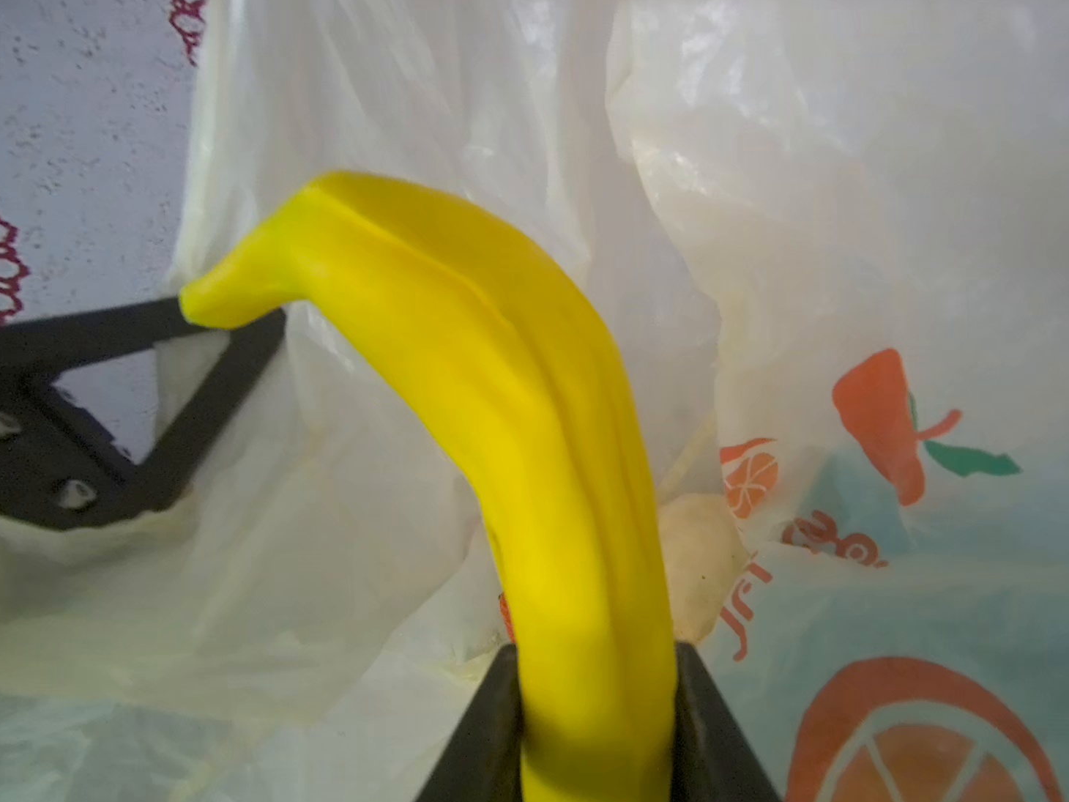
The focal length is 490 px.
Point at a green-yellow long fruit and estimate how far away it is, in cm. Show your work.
Pixel: (429, 258)
Opposite edges: (307, 187), (672, 740)
Apparent size = √((672 - 307)² + (740 - 187)²) = 663 px
Real size ≈ 9.6 cm
Distance from the camera = focal length · real size / apparent size = 490 · 9.6 / 663 = 7.1 cm
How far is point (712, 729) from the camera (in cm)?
7.0
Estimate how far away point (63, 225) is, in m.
0.418
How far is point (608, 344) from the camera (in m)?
0.074
